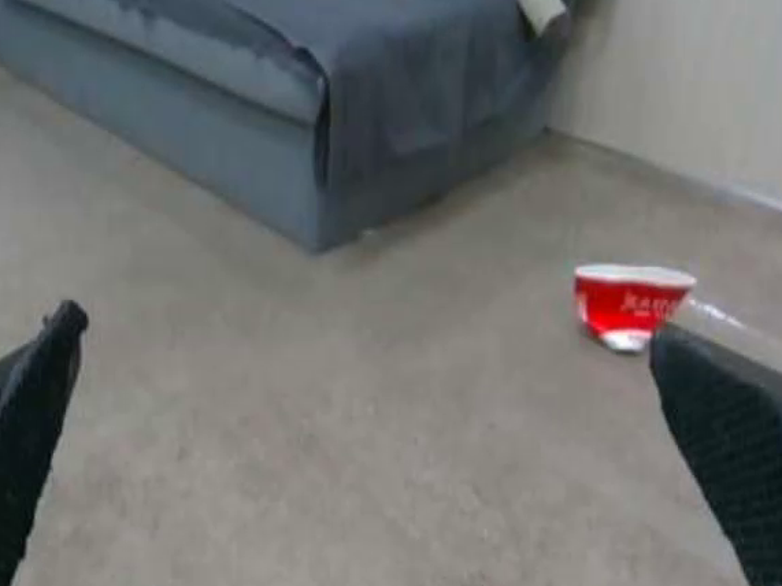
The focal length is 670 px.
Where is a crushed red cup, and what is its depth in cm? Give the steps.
Position in the image: (625, 301)
Edges: (577, 306), (673, 312)
Size in the image = √((673 - 577)² + (312 - 306)²) = 96 px
Real size ≈ 12.6 cm
Depth = focal length · real size / size in the image = 670 · 12.6 / 96 = 87.9 cm
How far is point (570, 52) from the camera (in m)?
1.449
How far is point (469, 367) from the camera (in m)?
0.901
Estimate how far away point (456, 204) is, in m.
1.264
